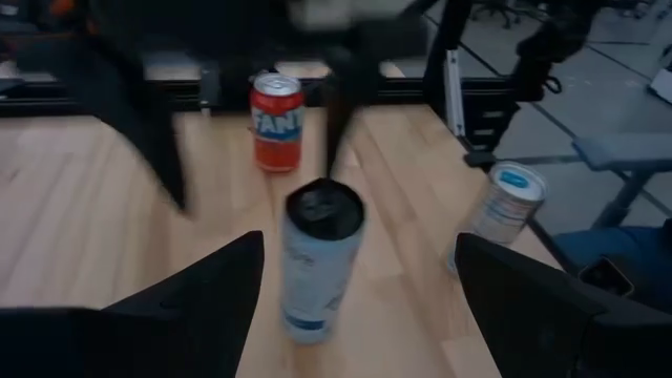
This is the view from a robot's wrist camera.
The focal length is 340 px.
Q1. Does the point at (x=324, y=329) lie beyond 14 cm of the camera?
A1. Yes.

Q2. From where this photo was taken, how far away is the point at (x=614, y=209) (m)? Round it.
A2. Maybe 0.78 m.

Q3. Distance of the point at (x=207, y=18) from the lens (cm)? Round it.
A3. It's roughly 14 cm from the lens.

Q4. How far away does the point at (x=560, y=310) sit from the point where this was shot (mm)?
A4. Depth: 67 mm.

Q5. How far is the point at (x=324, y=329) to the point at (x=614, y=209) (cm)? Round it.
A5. It's about 82 cm.

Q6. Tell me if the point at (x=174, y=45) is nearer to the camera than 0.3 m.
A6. Yes.

